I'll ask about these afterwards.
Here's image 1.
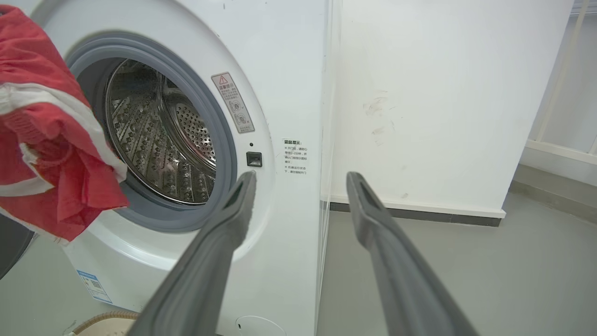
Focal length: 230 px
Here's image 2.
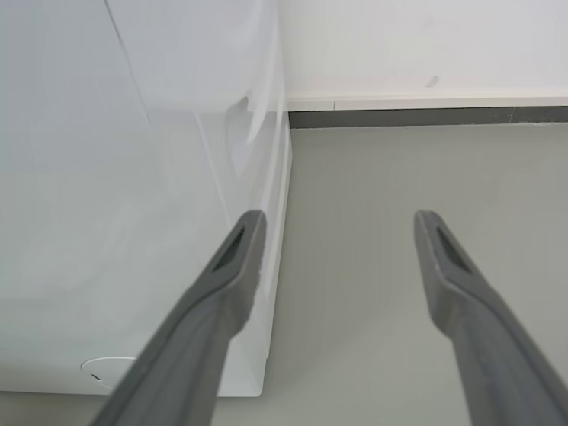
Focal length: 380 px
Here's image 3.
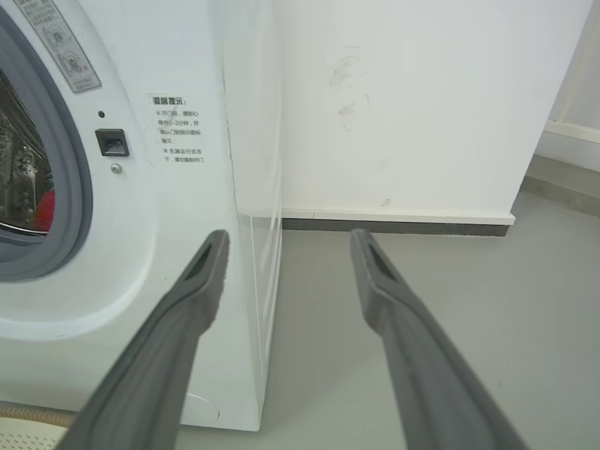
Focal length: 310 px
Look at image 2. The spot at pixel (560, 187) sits 64.5 centimetres from the camera.
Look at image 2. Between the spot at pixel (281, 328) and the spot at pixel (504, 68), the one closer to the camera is the spot at pixel (281, 328).
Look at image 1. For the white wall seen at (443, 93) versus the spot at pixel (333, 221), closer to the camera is the white wall seen at (443, 93).
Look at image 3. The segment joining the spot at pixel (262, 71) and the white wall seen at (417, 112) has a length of 53.9 centimetres.
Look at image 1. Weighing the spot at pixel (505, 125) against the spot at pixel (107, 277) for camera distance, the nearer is the spot at pixel (107, 277).
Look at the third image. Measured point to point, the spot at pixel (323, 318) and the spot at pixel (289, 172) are 41.7 centimetres apart.
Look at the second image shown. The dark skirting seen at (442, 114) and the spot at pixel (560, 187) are 28.6 centimetres apart.
